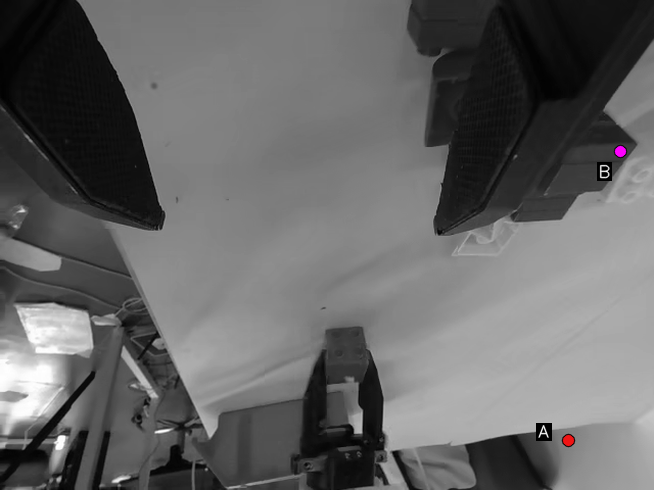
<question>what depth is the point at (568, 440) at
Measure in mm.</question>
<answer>It's roughly 848 millimeters from the lens.</answer>
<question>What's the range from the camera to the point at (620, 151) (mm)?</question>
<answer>Around 162 millimeters.</answer>
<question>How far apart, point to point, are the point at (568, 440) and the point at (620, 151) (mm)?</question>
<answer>They're about 915 millimeters apart.</answer>
